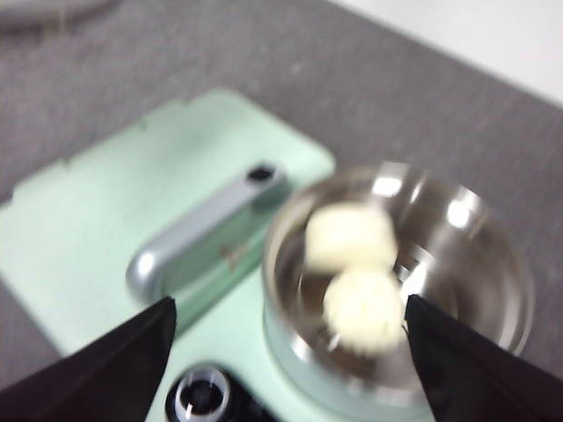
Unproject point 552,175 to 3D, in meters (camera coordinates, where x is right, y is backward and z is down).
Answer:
(0.317, -0.474, -0.041)

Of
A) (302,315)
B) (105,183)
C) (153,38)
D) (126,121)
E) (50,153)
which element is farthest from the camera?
(153,38)

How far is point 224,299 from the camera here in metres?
0.31

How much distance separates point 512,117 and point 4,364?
2.002 feet

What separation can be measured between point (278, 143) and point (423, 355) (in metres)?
0.28

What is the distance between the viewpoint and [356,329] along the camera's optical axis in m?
0.24

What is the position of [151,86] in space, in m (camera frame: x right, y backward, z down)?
(-0.169, -0.538, -0.162)

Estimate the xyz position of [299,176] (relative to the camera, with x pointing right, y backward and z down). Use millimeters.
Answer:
(15, -350, -30)

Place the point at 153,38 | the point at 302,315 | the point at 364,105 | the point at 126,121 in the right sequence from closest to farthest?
the point at 302,315, the point at 126,121, the point at 364,105, the point at 153,38

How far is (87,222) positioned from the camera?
0.31 meters

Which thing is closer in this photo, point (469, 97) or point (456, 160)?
point (456, 160)

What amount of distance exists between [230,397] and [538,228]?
0.36 meters

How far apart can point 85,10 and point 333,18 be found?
384 mm

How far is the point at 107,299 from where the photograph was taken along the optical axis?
27.3 cm

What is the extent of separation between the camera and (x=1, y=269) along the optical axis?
11.26 inches

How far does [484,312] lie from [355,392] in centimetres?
10.8

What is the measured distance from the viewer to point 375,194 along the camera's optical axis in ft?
0.94

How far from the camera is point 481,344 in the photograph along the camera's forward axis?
0.294ft

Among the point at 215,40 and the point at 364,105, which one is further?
the point at 215,40

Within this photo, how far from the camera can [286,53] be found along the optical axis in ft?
1.96

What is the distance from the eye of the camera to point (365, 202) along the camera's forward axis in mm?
289

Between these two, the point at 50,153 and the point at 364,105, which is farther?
the point at 364,105
